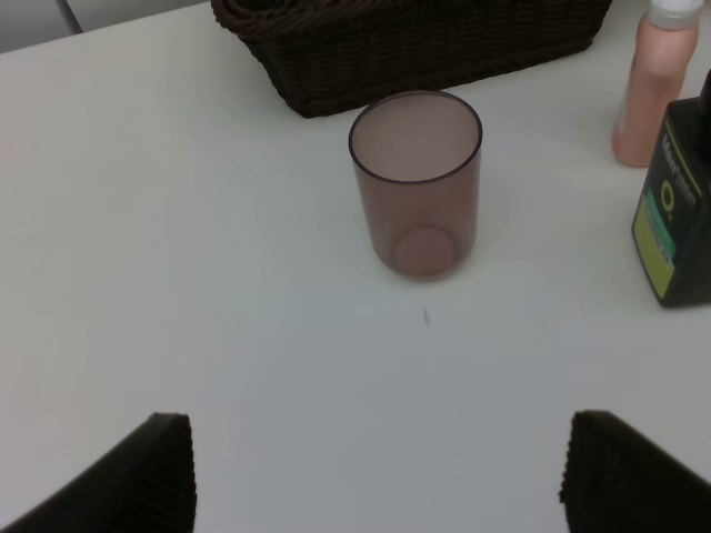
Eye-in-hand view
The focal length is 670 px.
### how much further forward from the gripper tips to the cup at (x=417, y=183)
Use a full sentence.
Counting only the direction the gripper points, the cup at (x=417, y=183) is ahead of the jaw tips by 207 millimetres.

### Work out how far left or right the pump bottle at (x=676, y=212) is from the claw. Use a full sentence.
Measured sideways from the fingers, the position of the pump bottle at (x=676, y=212) is 148 millimetres right.

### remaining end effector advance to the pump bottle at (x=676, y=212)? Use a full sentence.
Only counting the approach direction, the pump bottle at (x=676, y=212) is forward of the fingertip plane by 206 millimetres.

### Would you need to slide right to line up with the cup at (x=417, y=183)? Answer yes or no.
yes

